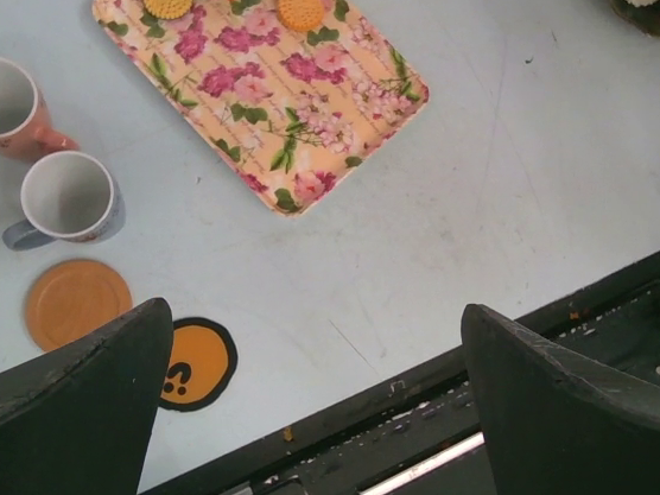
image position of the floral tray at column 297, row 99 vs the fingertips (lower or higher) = higher
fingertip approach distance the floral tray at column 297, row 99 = 37 cm
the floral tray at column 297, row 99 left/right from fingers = left 2 cm
